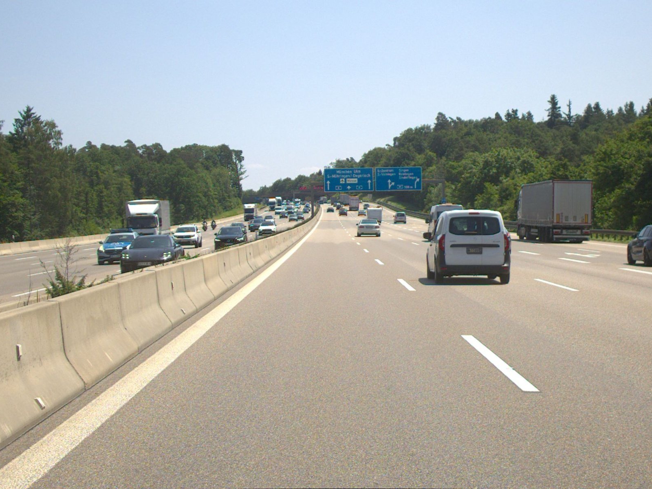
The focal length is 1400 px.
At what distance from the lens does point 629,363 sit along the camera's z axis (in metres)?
15.0

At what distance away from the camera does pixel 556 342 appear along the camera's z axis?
57.5 ft

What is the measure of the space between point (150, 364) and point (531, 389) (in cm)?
419

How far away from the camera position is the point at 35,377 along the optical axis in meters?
10.7

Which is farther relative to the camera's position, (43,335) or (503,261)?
(503,261)

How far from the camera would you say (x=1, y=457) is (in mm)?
8925

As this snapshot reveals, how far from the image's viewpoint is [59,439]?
9818 mm

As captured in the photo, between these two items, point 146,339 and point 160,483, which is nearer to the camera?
point 160,483

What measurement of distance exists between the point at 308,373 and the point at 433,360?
6.05 feet

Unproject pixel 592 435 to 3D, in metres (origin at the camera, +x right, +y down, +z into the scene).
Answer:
(1.93, 1.37, 10.12)

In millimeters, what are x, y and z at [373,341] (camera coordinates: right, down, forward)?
(602, 1206, 17509)

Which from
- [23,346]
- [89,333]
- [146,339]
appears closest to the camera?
[23,346]

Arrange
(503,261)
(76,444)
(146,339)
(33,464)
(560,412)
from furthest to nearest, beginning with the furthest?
(503,261), (146,339), (560,412), (76,444), (33,464)

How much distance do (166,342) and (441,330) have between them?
4.16 m

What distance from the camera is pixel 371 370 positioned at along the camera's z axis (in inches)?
557

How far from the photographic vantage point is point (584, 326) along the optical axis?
19901 millimetres

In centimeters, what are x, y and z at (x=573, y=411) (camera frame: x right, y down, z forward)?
(200, 134, 1126)

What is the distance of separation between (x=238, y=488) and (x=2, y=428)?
203 centimetres

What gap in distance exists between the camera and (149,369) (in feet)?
46.5

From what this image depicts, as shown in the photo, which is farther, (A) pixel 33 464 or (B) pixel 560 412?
(B) pixel 560 412

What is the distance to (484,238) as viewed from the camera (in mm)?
32018

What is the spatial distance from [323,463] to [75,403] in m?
3.31

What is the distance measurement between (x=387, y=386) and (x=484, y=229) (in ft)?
63.7
